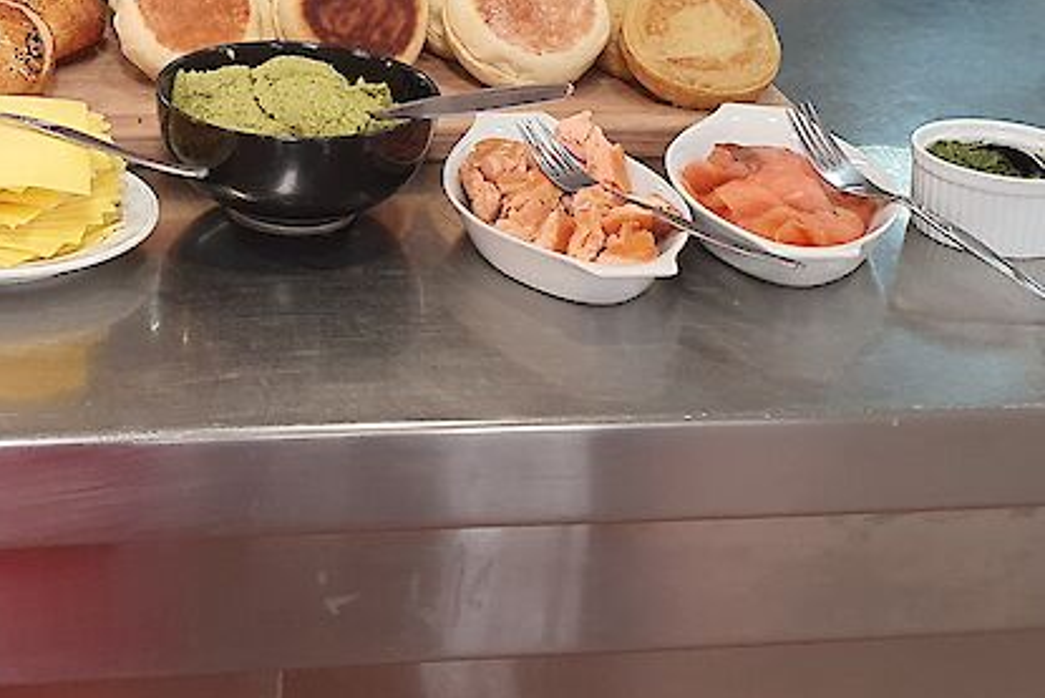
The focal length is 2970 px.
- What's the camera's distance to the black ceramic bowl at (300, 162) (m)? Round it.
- Estimated at 1.76 metres.
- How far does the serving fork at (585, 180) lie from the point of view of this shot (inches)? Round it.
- It's about 71 inches away.
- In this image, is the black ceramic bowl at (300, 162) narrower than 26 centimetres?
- Yes.
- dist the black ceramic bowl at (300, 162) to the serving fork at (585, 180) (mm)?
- Close to 177 millimetres.
